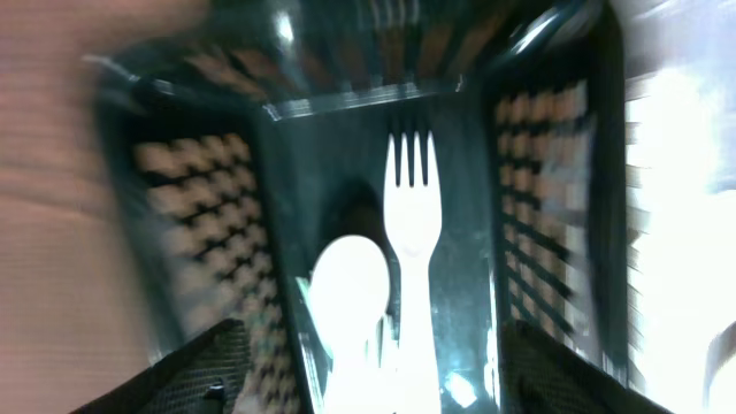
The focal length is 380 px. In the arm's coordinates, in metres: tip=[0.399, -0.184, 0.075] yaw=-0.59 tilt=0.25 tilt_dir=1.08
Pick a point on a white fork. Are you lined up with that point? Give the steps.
White fork: at (412, 202)
Going straight down, the gripper lands at: (373, 245)
Error right in the image ≈ 0.018 m
Error up in the image ≈ 0.020 m
Image right, in the arm's axes = (cos(yaw), sin(yaw)) = (cos(-0.59), sin(-0.59)) = (0.831, -0.556)
Image up, in the arm's axes = (-sin(yaw), cos(yaw)) = (0.556, 0.831)
Move = error right · image right + error up · image up = 0.018 · (0.831, -0.556) + 0.020 · (0.556, 0.831) = (0.026, 0.007) m
Target = tip + move = (0.399, -0.184) + (0.026, 0.007) = (0.425, -0.177) m
Length of the move = √(0.026² + 0.007²) = 0.027 m
Lined up (within 0.02 m)? 0.027 ≥ 0.02, so no
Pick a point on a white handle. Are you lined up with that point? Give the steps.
White handle: at (426, 391)
Going straight down, the gripper lands at: (373, 245)
Error right in the image ≈ 0.028 m
Error up in the image ≈ -0.076 m
Image right, in the arm's axes = (cos(yaw), sin(yaw)) = (cos(-0.59), sin(-0.59)) = (0.831, -0.556)
Image up, in the arm's axes = (-sin(yaw), cos(yaw)) = (0.556, 0.831)
Move = error right · image right + error up · image up = 0.028 · (0.831, -0.556) + (-0.076) · (0.556, 0.831) = (-0.019, -0.079) m
Target = tip + move = (0.399, -0.184) + (-0.019, -0.079) = (0.380, -0.263) m
Length of the move = √((-0.019)² + (-0.079)²) = 0.081 m
Lined up (within 0.02 m)? 0.081 ≥ 0.02, so no
